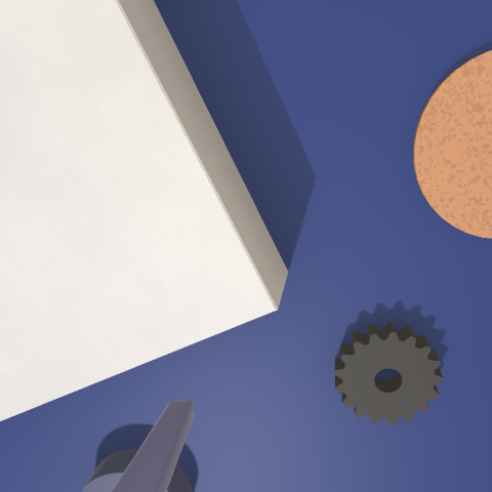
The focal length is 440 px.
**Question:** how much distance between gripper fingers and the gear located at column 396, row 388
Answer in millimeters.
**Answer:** Around 136 mm to the gear located at column 396, row 388.

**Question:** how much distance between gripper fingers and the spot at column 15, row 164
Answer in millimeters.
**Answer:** Around 159 mm to the spot at column 15, row 164.

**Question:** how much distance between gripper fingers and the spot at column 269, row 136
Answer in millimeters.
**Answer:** Around 141 mm to the spot at column 269, row 136.

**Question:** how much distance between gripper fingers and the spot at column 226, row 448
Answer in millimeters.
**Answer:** Around 188 mm to the spot at column 226, row 448.

